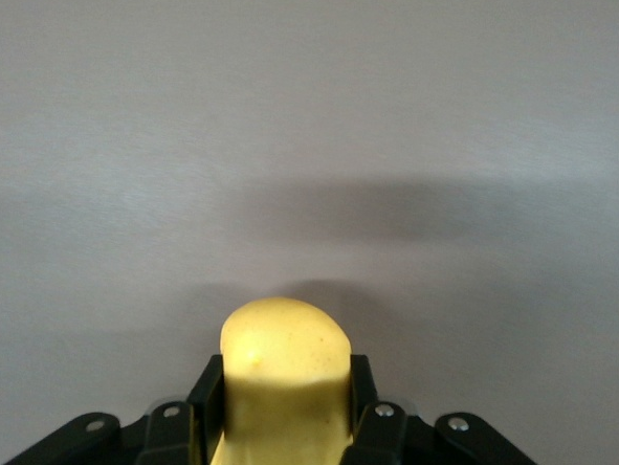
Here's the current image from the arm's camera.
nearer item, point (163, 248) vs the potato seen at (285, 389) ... The potato seen at (285, 389).
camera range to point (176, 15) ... 18.6 centimeters.
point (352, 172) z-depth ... 19.1 centimeters.
